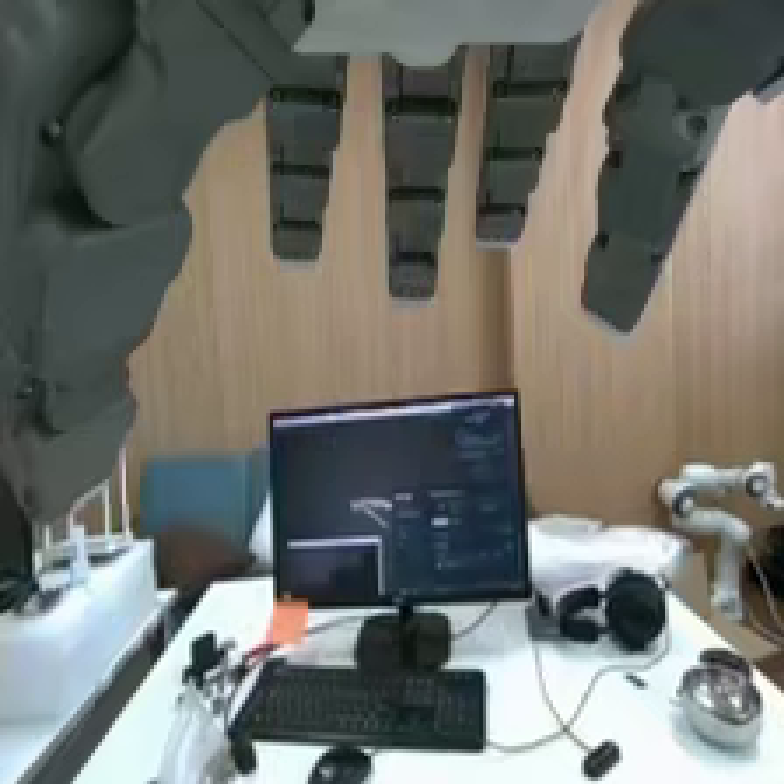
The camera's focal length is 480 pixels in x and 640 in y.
Question: To slide the metal bowl seen at column 719, row 705 toward the centre of the photo, which side of it should you push on, left or right?
1: left
2: right
Answer: 2

Question: To blur out the metal bowl seen at column 719, row 705 for privacy, which half of the image should I blur, right or left?
1: left
2: right
Answer: 2

